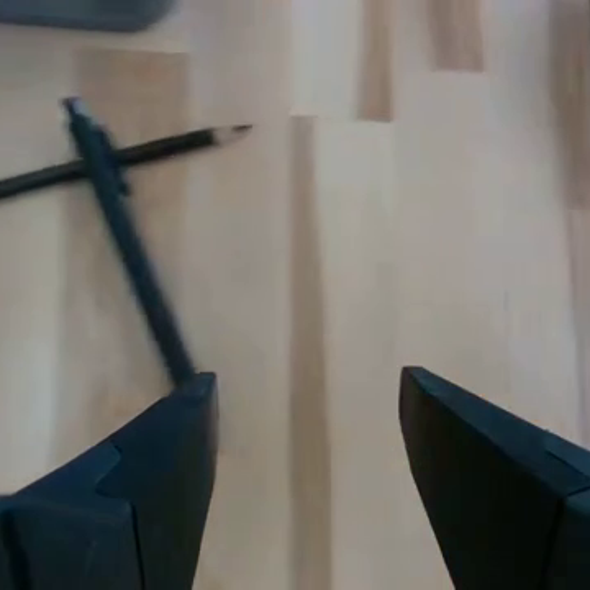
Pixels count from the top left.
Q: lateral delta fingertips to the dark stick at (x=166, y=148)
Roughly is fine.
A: Left 2 in
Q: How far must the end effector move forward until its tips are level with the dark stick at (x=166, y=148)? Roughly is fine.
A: About 5 in
